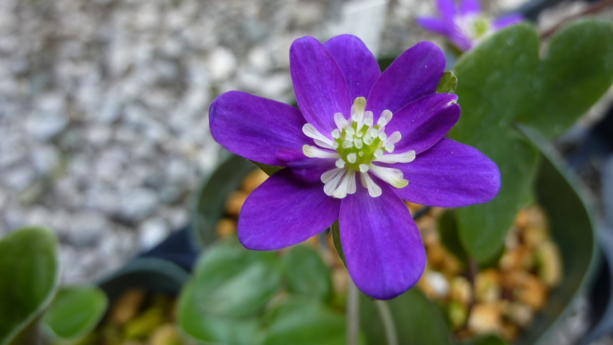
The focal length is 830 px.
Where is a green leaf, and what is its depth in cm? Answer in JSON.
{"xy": [530, 103], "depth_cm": 10.8}
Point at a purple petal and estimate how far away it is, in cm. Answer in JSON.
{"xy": [380, 243], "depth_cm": 8.5}
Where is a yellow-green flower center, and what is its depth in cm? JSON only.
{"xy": [359, 152], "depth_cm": 9.1}
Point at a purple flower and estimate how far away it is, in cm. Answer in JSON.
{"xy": [355, 157], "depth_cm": 9.1}
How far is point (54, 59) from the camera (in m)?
0.224
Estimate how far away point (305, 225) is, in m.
0.086
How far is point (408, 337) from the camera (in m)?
0.123
